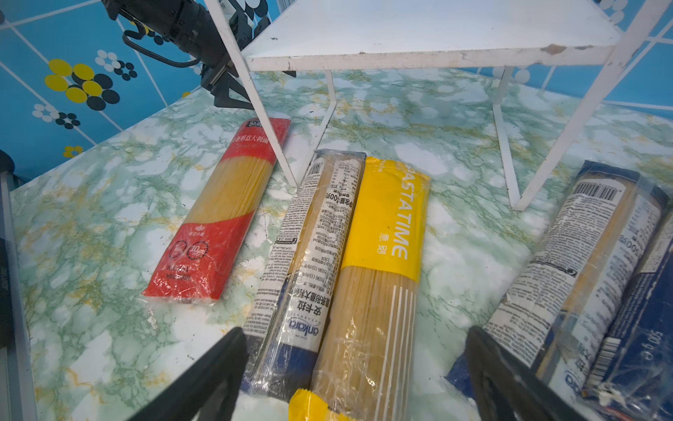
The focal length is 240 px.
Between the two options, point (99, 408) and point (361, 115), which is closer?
point (99, 408)

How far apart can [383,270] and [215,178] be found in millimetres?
262

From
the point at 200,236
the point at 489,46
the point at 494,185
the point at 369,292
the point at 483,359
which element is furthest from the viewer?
the point at 494,185

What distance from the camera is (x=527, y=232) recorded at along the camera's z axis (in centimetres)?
25.7

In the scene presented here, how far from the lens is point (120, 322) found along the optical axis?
10.01 inches

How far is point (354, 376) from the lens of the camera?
0.170 metres

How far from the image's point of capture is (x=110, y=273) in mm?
293

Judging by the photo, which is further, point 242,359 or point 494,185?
point 494,185

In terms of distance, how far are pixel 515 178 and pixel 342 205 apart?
0.721 feet

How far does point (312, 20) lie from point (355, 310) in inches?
10.68

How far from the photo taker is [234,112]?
48.4cm

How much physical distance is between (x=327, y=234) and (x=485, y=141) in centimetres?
26.6

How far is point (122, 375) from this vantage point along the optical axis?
0.733ft

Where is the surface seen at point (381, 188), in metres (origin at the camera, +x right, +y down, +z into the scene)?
(0.031, -0.018, 0.278)

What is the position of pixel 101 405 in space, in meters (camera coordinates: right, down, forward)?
(-0.228, 0.168, 0.211)

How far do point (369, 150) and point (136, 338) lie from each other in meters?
0.347

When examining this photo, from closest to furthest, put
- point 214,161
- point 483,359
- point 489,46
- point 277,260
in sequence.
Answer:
point 483,359, point 489,46, point 277,260, point 214,161

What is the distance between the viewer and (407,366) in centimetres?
17.9

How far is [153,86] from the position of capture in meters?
0.557

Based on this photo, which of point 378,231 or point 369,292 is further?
point 378,231

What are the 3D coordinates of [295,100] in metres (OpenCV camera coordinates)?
(-0.122, -0.199, 0.479)

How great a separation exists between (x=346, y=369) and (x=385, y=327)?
4.1cm

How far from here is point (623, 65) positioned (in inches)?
5.89
